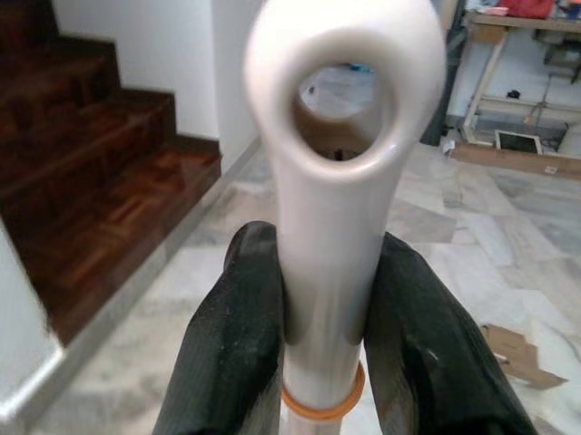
what depth is the surface at x=18, y=368 at
Round it. Don't use digits. Twenty-nine inches
At what distance from the camera does the surface at x=70, y=311 appear? Round it. Don't use digits. Thirty-two inches
Which of the broom @ x=339, y=227 and the surface at x=145, y=260 is at the front, depth-wise? The broom @ x=339, y=227
how far away is the broom @ x=339, y=227 from the surface at x=377, y=294
Round it. Don't use digits. One inch
The surface at x=15, y=367 farther than the surface at x=377, y=294 by? Round it. Don't use digits. Twenty-six inches
